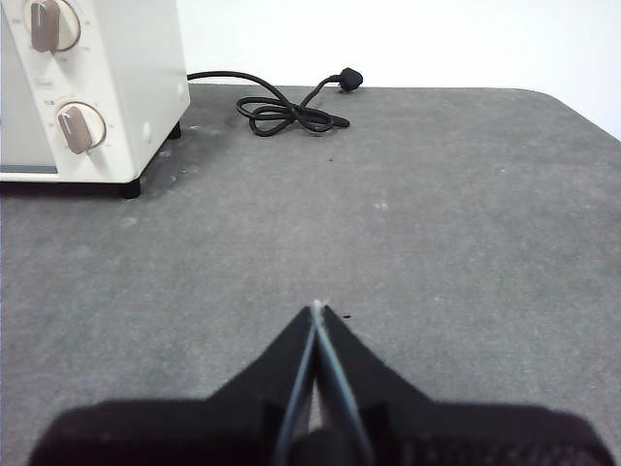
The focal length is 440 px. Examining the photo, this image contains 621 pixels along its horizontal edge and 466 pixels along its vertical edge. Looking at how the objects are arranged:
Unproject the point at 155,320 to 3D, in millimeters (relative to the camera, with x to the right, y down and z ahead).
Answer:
(-105, 58, 283)

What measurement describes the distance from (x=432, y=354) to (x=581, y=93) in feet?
2.21

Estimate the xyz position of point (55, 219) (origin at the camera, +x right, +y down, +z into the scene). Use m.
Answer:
(-0.223, -0.010, 0.374)

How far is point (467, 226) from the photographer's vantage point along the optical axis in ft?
1.27

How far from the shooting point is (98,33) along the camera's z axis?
12.14 inches

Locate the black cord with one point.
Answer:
[286, 109]

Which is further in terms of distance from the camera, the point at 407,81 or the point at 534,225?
the point at 407,81

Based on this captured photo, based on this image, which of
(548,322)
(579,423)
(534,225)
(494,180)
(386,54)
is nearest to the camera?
(579,423)

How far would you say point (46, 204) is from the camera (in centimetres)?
39.4

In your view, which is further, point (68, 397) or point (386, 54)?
point (386, 54)

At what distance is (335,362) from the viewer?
0.09m

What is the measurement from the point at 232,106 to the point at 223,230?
319mm

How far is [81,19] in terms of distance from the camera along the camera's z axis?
301mm

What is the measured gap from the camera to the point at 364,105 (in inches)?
25.74

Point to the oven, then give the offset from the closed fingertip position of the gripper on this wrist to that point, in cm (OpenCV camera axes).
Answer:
(92, 87), offset (-16.8, -13.3, 19.4)

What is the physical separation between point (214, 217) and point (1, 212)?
0.18 metres

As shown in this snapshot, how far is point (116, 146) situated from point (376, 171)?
0.839 feet

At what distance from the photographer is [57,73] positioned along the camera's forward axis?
0.32 m

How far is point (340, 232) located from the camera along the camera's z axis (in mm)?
375
